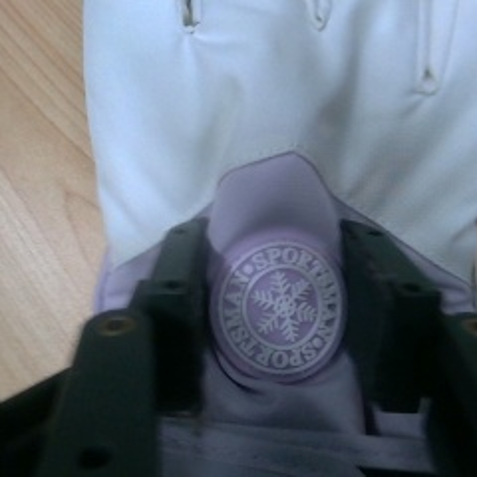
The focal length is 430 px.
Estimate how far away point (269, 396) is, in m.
0.086
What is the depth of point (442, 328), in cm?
6.8
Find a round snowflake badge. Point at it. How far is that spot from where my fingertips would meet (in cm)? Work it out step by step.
Where the fingertips would meet: pixel (264, 263), depth ~ 11.2 cm
Round snowflake badge: pixel (279, 320), depth ~ 8.7 cm
Ahead = object depth - fingertip depth = 8.7 - 11.2 = -2.5 cm
Right of the fingertips ~ 0.1 cm
Down from the fingertips ~ 1.0 cm
Distance = sqrt(ahead**2 + right**2 + down**2) = sqrt((-2.5)**2 + 0.1**2 + 1.0**2) = 2.7 cm
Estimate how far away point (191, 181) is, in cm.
10.8
